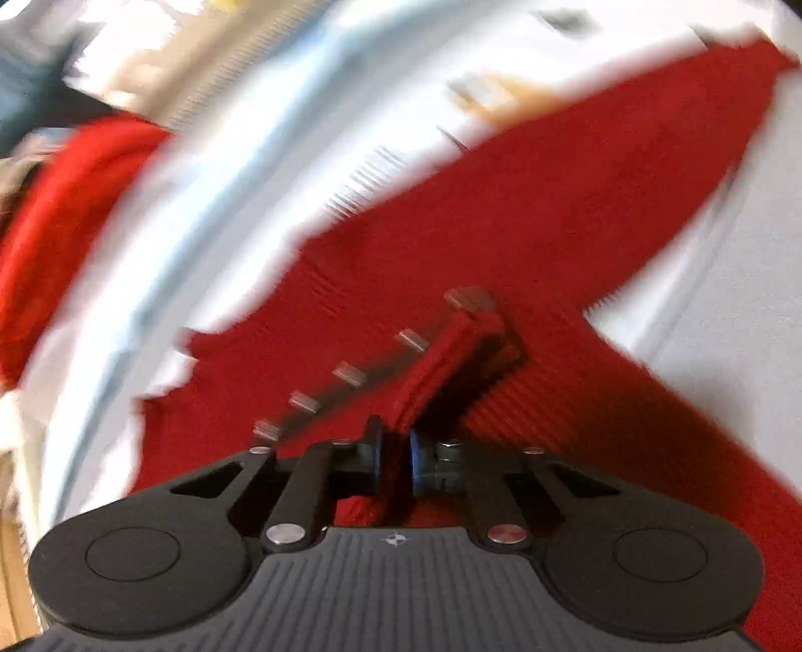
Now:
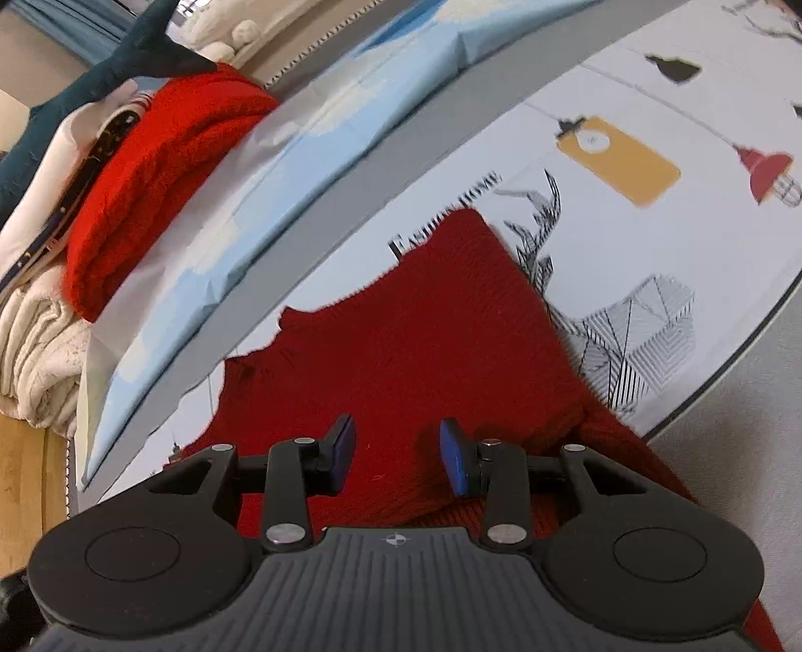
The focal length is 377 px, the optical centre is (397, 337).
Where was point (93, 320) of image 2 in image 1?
[18, 388]
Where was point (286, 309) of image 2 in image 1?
[186, 331]
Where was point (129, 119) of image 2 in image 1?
[33, 169]
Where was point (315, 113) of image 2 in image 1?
[210, 139]
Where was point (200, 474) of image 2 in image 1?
on the gripper
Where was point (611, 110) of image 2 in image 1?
[504, 66]
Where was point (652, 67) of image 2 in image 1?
[542, 25]
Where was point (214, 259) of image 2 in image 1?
[122, 303]
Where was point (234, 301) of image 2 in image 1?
[144, 341]
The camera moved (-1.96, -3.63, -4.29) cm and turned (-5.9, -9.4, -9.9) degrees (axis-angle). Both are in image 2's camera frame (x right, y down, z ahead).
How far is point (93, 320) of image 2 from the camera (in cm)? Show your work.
In image 1: (18, 388)
Lens distortion: too large to triangulate
Depth by eye ≈ 58.7 cm
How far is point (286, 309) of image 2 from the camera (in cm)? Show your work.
In image 1: (186, 331)
Lens distortion: too large to triangulate
Depth by eye ≈ 36.0 cm
